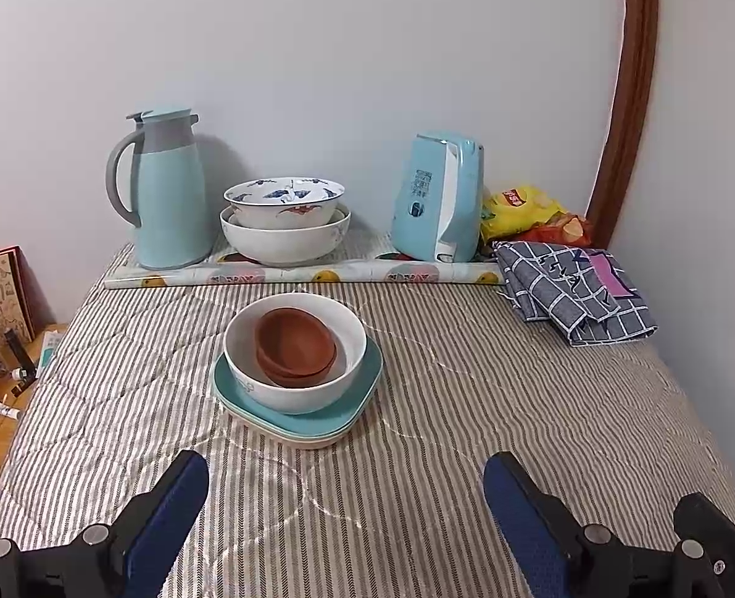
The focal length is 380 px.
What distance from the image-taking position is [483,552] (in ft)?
0.788

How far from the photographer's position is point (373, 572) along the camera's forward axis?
22.3 cm

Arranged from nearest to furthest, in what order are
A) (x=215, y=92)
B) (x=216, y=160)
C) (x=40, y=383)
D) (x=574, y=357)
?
(x=40, y=383) < (x=574, y=357) < (x=215, y=92) < (x=216, y=160)

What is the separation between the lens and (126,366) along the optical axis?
35.9 cm

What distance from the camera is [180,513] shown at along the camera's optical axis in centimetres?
8.0

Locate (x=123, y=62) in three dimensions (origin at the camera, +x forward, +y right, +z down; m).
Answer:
(0.451, -0.396, -0.423)

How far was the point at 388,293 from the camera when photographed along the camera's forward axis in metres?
0.529

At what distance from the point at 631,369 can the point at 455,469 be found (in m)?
0.354

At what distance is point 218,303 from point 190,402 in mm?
169

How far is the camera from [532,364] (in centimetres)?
43.9

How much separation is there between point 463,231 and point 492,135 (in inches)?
10.70

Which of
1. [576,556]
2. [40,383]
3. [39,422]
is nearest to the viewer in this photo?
[576,556]

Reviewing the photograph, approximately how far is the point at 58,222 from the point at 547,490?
89.1 centimetres

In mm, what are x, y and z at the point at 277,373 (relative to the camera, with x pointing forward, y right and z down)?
(306, -75, 61)

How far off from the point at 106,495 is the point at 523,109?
0.851 m

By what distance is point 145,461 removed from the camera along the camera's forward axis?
0.888 ft

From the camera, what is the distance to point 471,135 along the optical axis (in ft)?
2.139

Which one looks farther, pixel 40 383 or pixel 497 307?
pixel 497 307

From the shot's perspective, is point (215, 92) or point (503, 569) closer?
point (503, 569)

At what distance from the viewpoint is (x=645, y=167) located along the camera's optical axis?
2.026 feet

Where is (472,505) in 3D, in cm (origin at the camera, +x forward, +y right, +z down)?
(27.6, 9.1, 17.0)

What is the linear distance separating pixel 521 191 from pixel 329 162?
359mm
